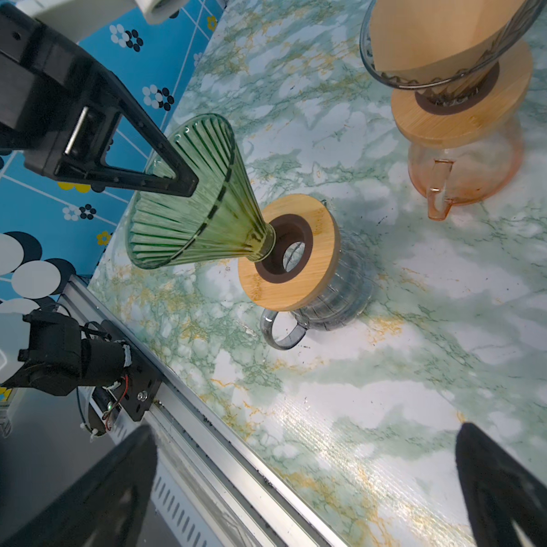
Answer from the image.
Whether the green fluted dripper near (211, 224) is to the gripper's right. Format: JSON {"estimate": false}
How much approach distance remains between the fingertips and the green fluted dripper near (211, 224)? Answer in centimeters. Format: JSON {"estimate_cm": 10}
